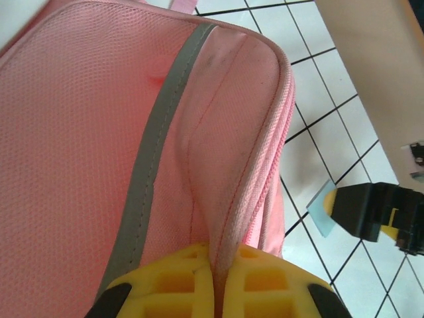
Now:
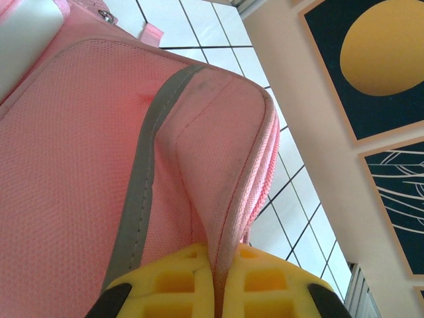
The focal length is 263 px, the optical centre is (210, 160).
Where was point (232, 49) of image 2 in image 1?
[287, 5]
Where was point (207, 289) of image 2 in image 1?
on the gripper
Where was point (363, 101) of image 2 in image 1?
out of view
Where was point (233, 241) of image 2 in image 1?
moved
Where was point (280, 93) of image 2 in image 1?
[349, 55]
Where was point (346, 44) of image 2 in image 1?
out of view
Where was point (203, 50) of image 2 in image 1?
[251, 11]
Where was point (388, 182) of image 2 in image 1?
out of view
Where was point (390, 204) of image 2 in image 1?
out of view
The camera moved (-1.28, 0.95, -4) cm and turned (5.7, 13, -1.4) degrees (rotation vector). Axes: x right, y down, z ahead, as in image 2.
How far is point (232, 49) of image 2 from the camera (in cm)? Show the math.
In image 1: (287, 5)
Lens distortion: small
With the camera's turn undone = (287, 5) rotated by (-5.7, -13, 1.4) degrees = (226, 45)
Shift in x = 226 − 232 = -6 px, too small to triangulate
Depth ≈ 53.3 cm
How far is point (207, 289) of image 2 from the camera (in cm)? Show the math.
In image 1: it moves with the camera, so can't triangulate
Depth ≈ 6.2 cm
